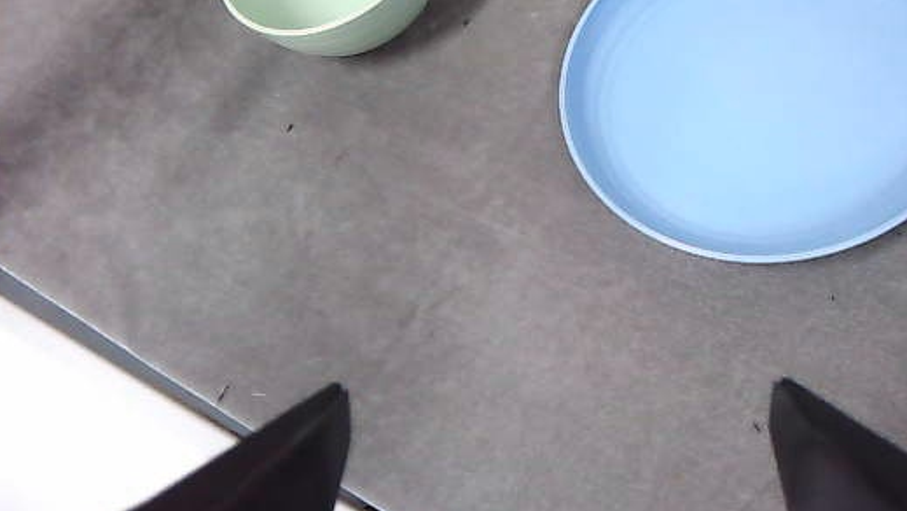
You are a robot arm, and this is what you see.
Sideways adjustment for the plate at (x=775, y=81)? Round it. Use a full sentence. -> Taken left-right from the claw, the plate is located 11 cm right.
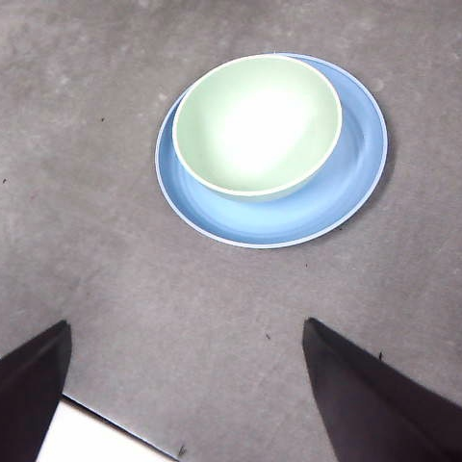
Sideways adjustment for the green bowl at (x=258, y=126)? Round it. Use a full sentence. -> Taken left-right from the claw, the green bowl at (x=258, y=126) is located 7 cm right.
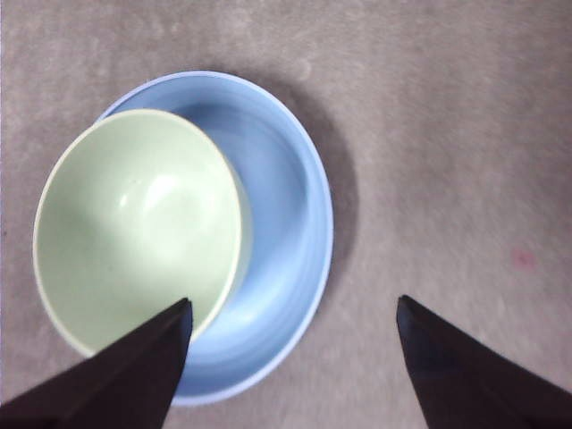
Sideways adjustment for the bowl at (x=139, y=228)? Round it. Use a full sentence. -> Taken left-right from the claw, the bowl at (x=139, y=228) is located 11 cm left.
